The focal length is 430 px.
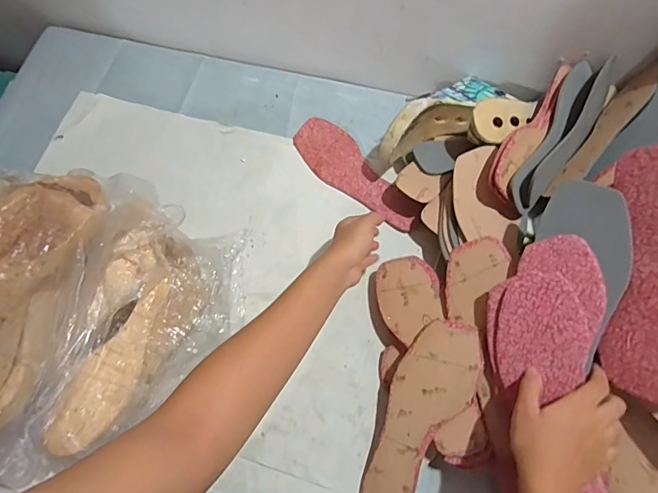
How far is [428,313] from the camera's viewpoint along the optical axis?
538 millimetres

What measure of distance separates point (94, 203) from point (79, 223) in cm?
2.7

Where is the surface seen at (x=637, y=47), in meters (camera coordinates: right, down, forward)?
(0.408, -0.263, 0.580)

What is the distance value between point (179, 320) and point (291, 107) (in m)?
0.41

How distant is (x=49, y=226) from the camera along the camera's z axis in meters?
0.39

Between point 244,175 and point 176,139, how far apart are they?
0.415ft

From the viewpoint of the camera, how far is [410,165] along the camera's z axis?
62.1 centimetres

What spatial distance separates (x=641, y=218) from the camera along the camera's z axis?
1.424ft

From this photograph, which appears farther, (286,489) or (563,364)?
(286,489)

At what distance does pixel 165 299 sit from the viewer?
48.0 cm

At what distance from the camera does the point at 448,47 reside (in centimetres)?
65.9

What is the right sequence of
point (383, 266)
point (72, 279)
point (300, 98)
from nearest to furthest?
point (72, 279) < point (383, 266) < point (300, 98)

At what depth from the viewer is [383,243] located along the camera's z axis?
0.63 metres

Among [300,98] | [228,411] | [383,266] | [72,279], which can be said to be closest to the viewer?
[228,411]

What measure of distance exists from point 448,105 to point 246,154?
0.31 metres

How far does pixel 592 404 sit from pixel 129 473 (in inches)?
15.65

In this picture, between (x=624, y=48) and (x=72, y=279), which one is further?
(x=624, y=48)

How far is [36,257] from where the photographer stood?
1.230ft

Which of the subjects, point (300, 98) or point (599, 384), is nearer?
point (599, 384)

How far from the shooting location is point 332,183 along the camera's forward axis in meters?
0.66

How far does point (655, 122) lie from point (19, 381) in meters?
0.73

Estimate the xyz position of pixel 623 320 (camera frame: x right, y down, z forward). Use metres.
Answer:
(0.293, 0.073, 0.436)

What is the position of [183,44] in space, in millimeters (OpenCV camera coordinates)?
(-278, -386, 826)
